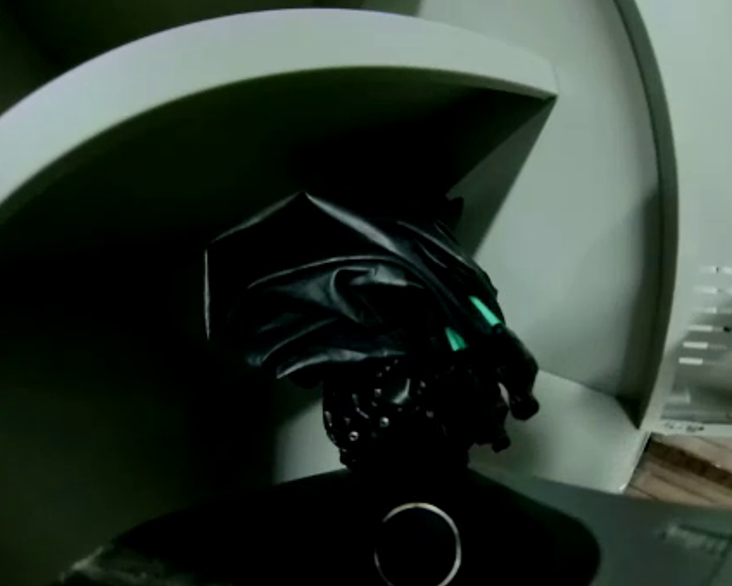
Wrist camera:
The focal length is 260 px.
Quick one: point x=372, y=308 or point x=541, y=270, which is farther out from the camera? point x=541, y=270
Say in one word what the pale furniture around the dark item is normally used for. Storage
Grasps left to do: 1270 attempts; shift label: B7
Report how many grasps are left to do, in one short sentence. There are 1270 attempts left to do.
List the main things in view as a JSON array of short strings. ["black folded fabric item", "white curved shelf", "two green strips", "black studded part", "pale ring on a black surface", "patch of wooden floor"]
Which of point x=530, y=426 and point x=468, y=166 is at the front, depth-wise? point x=530, y=426
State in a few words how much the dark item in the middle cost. Can't tell its price.
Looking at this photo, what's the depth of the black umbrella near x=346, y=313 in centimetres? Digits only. 8.2
